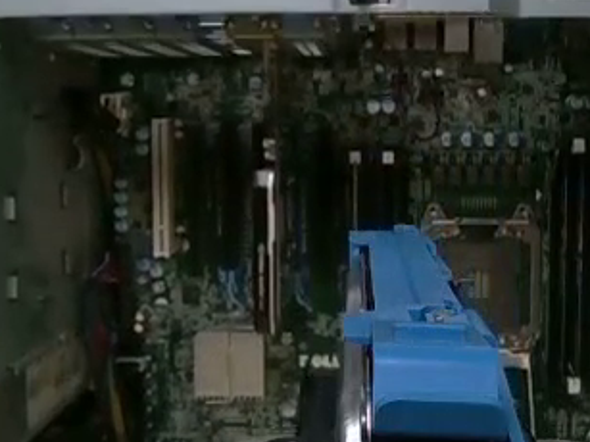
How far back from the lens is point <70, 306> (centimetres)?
44.9
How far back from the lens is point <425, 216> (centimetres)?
47.4
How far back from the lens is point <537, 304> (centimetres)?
47.6
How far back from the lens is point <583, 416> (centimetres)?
48.7
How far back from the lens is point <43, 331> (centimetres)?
41.5
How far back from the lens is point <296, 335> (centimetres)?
49.2
